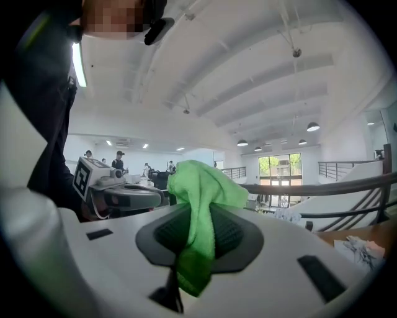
sensor-to-surface at (257, 83) distance (m): 2.06
camera range to the crumpled green cloth at (199, 180) (m): 0.11
the surface at (162, 162) depth from viewpoint (m): 4.48
range to the surface at (211, 239) (m): 0.09
range to the surface at (275, 157) (m): 4.74
the surface at (159, 115) depth (from camera) (m): 2.97
larger camera distance the surface at (265, 109) or the surface at (203, 155): surface at (203, 155)
